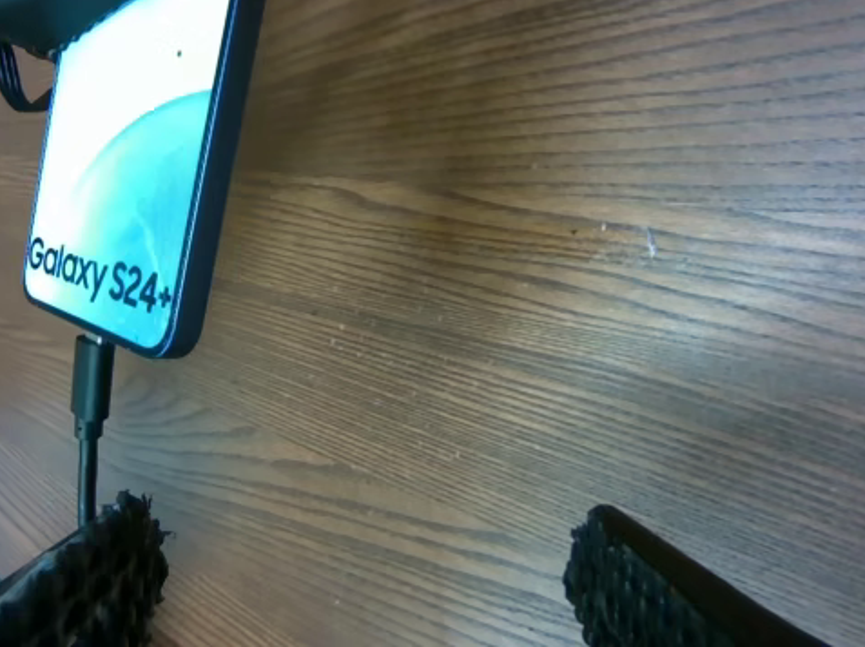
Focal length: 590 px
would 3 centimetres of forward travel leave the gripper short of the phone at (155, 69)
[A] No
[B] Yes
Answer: [B] Yes
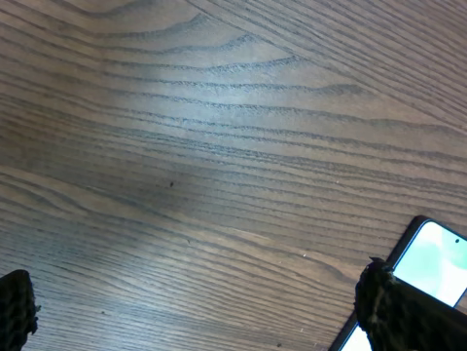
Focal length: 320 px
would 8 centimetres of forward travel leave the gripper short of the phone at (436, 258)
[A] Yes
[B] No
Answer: [A] Yes
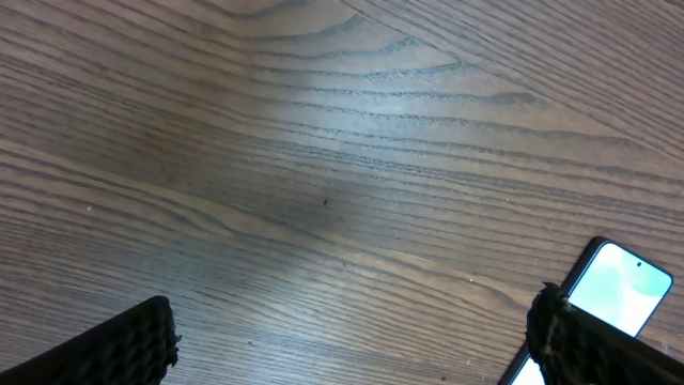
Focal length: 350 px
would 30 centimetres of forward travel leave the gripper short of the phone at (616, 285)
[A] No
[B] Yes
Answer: [A] No
